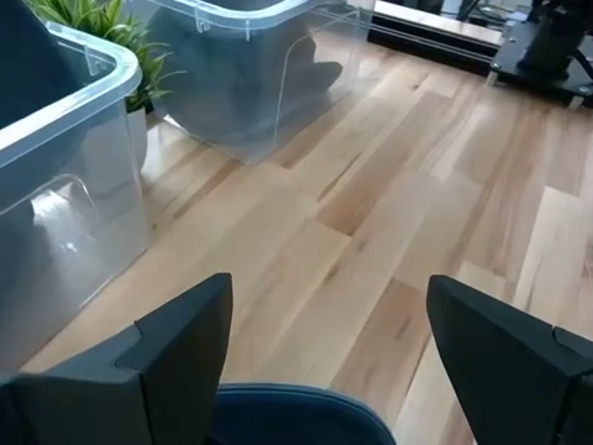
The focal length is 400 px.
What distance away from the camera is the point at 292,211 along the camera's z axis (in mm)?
357

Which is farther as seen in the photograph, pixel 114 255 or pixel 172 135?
pixel 172 135

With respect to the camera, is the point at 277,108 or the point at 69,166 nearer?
the point at 69,166

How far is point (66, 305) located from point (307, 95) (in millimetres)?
292

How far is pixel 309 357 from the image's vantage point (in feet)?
0.86

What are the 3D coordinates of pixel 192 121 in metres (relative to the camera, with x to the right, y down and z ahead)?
(-0.106, -0.102, 0.408)

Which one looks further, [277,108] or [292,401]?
[277,108]

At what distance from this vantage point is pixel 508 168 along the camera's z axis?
0.42m

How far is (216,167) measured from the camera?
395 millimetres

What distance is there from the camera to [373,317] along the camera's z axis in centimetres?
28.7

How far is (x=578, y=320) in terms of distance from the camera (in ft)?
0.96

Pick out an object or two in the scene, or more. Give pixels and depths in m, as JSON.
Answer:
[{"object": "blue hat", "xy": [298, 414], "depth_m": 0.199}]

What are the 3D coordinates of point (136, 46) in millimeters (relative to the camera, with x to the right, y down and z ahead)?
(-127, -139, 317)

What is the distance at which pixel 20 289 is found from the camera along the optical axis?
22.8 cm

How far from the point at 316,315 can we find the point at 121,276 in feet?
0.49

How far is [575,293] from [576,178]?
0.537ft

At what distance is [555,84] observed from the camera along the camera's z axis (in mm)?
515

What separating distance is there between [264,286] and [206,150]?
180mm
